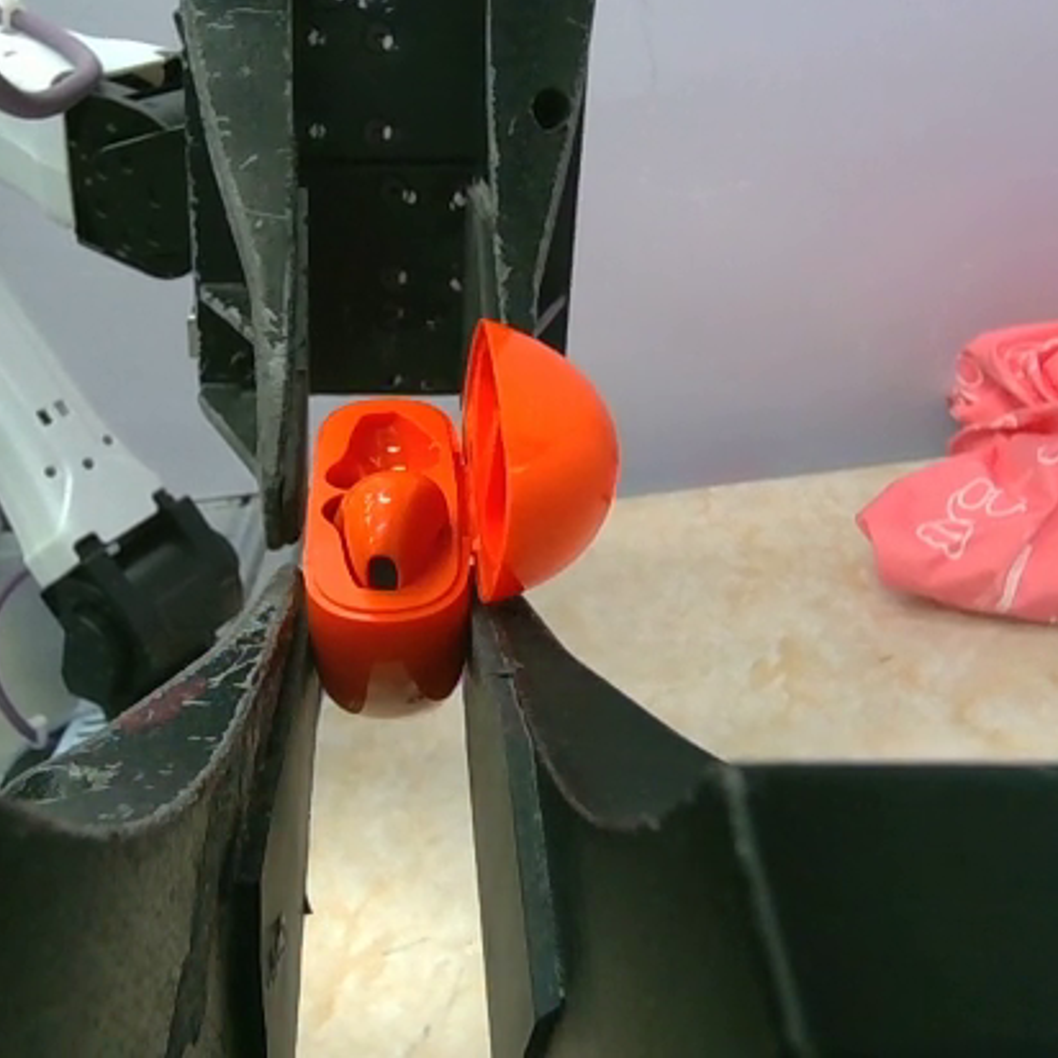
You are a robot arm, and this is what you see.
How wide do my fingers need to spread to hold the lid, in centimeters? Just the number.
1.9
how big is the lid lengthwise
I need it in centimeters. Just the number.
2.9
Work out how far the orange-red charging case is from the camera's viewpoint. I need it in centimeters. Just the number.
11.9
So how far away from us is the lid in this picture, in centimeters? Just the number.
11.7
